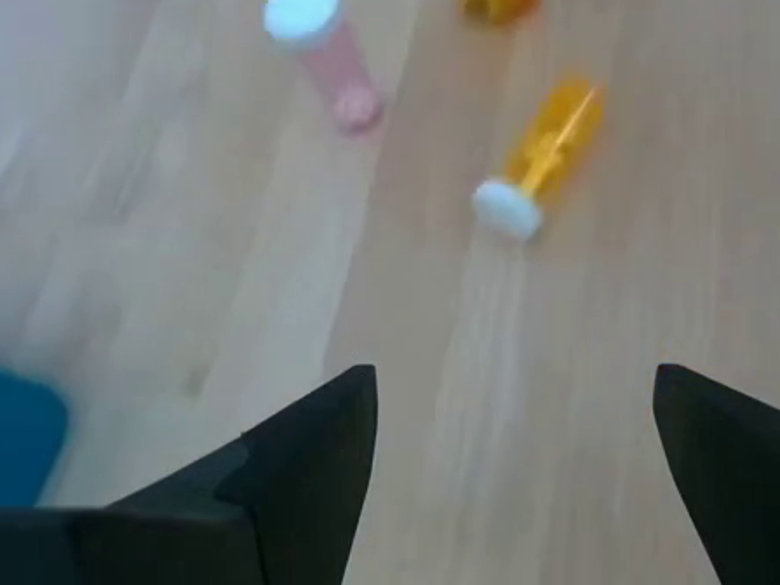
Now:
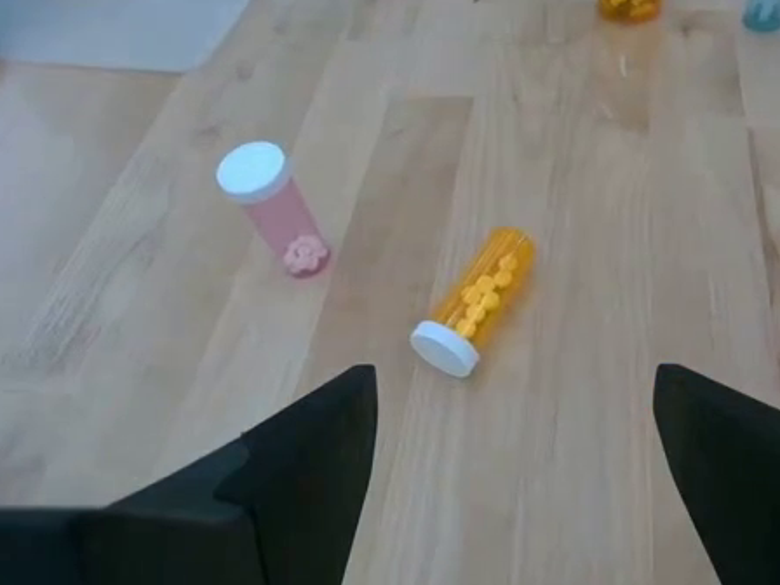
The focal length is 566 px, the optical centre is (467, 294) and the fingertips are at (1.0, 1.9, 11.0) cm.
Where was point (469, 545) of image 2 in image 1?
[528, 398]
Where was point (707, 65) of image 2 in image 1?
out of view
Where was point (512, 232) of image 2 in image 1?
[579, 84]
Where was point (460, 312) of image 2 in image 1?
[523, 172]
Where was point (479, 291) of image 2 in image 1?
[543, 151]
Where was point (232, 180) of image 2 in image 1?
[281, 23]
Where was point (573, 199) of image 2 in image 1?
[648, 44]
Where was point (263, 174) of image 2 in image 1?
[314, 17]
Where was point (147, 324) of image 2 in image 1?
[201, 181]
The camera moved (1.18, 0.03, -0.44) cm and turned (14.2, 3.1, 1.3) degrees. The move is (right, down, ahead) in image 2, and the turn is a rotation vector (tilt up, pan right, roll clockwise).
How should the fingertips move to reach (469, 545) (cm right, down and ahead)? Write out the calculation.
In image 1: (528, 398)
Lens distortion: small
With the camera's turn undone = (528, 398) rotated by (-14.2, -3.1, -1.3) degrees = (505, 551)
Parallax in x = 505 - 469 = 36 px
Pixels from centre = 505 - 467 = 38 px
Depth = (focal length * move right - pixels from centre * move ahead) / parallax = (566 * 1.18 - 38 * (-0.44)) / 36 = (667.88 - (-16.72)) / 36 = 684.6 / 36 = 19.0 cm
Right of the camera = (x - centre x) * depth / focal length = (469 - 467) * 19.0 / 566 = 0.1 cm
Down from the camera = (y - centre y) * depth / focal length = (545 - 294) * 19.0 / 566 = 8.4 cm
From the fingertips = (right, down, depth) - fingertips = (0.1, 8.4, 19.0) - (1.0, 1.9, 11.0) = (-0.9, 6.5, 8.0) cm
Between the fingers? no
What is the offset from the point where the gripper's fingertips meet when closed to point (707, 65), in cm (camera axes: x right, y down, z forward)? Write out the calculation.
In image 1: out of view, so can't triangulate
Estimated depth ~ 30.2 cm
Right of the camera = (x - centre x) * depth / focal length = (707 - 467) * 30.2 / 566 = 12.8 cm
Down from the camera = (y - centre y) * depth / focal length = (65 - 294) * 30.2 / 566 = -12.2 cm
From the fingertips = (right, down, depth) - fingertips = (12.8, -12.2, 30.2) - (1.0, 1.9, 11.0) = (11.8, -14.1, 19.2) cm
Between the fingers? no
